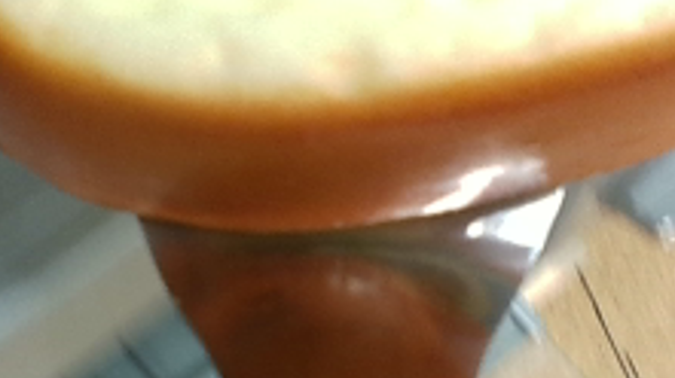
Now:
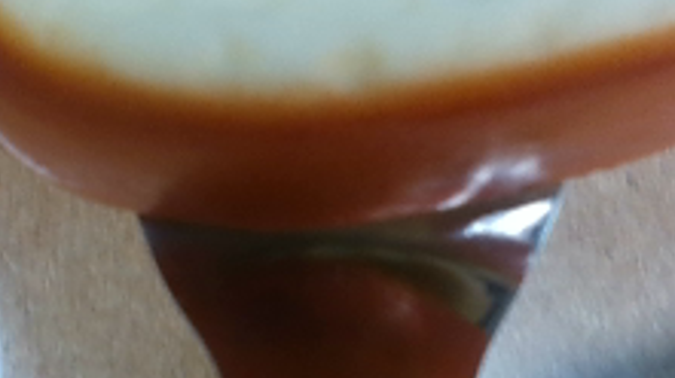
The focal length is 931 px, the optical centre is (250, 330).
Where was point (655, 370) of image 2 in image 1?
out of view
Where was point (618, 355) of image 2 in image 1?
out of view
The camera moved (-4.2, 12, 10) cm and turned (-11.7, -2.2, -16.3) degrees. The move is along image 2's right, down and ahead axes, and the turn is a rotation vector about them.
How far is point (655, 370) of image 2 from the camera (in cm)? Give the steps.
Match in image 1: out of view, so can't triangulate
Depth ≈ 26.7 cm
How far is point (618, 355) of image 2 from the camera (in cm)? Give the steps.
Match in image 1: out of view, so can't triangulate
Depth ≈ 26.7 cm
